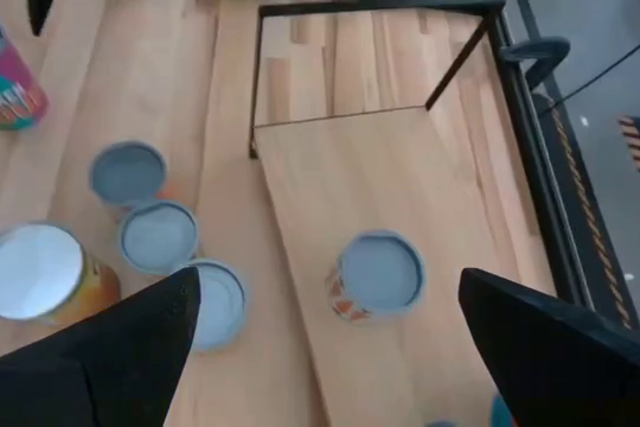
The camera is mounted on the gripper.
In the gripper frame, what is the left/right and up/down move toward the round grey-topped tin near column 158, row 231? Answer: Left 12.9 cm, then down 6.9 cm.
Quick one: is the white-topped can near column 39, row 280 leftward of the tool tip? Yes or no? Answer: Yes.
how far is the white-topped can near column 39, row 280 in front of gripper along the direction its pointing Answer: 12.3 cm.
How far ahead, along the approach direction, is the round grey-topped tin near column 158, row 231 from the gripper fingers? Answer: 20.0 cm.
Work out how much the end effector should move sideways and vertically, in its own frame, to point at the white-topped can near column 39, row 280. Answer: Left 18.1 cm, then down 7.2 cm.
